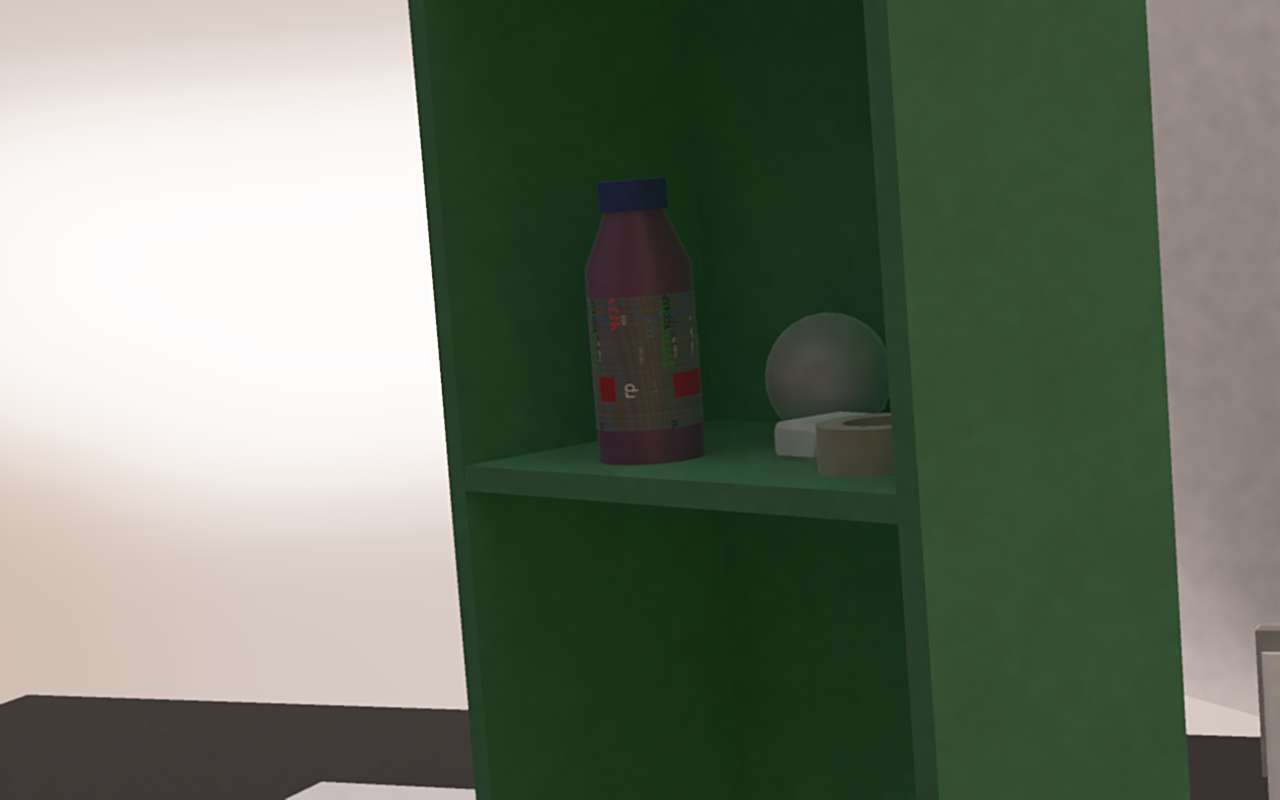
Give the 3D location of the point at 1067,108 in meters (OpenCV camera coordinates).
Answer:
(0.169, -0.115, 0.989)

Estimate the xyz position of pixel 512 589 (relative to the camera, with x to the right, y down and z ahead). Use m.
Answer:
(-0.059, 0.087, 1.149)

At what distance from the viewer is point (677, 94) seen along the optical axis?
1.214 metres

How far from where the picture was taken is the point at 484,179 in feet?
3.716

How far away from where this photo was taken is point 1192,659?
6.109 meters

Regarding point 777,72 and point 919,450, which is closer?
point 919,450

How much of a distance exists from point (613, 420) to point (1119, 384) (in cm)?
21.8

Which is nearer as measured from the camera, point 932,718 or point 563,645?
point 932,718

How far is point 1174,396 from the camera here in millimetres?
6056

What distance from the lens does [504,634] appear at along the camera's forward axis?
1.147 metres

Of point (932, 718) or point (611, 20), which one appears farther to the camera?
point (611, 20)

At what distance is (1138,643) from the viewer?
1.029 m

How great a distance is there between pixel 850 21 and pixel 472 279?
8.20 inches

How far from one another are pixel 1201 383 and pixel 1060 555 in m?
5.095

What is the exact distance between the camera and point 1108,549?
101.4 cm

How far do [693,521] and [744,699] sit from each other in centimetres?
9.5

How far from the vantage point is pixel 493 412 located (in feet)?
3.738
